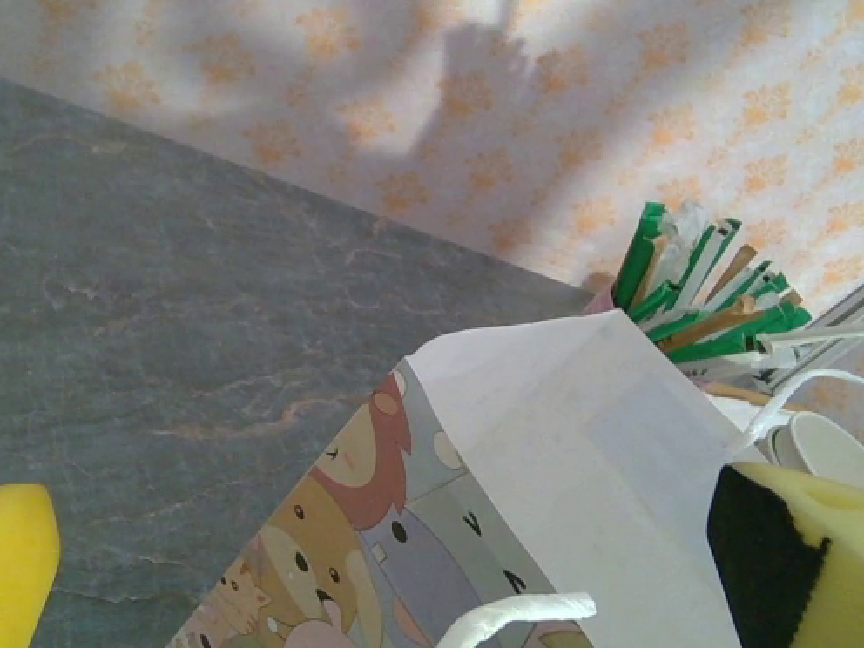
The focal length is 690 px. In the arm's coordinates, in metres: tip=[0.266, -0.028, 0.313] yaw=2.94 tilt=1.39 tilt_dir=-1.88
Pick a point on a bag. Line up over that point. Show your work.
Bag: pixel (572, 472)
Spot straight below the gripper: below the image
Error right in the image ~ 0.080 m
Error up in the image ~ 0.054 m
Image right, in the arm's axes = (cos(yaw), sin(yaw)) = (cos(2.94), sin(2.94)) = (-0.980, 0.200)
Image up, in the arm's axes = (-sin(yaw), cos(yaw)) = (-0.200, -0.980)
Move = error right * image right + error up * image up = 0.080 * (-0.980, 0.200) + 0.054 * (-0.200, -0.980) = (-0.089, -0.037) m
New position = tip + move = (0.266, -0.028) + (-0.089, -0.037) = (0.177, -0.065) m
Distance to move = sqrt((-0.089)**2 + (-0.037)**2) = 0.096 m
Already lined up (within 0.02 m)? 0.096 >= 0.02, so no
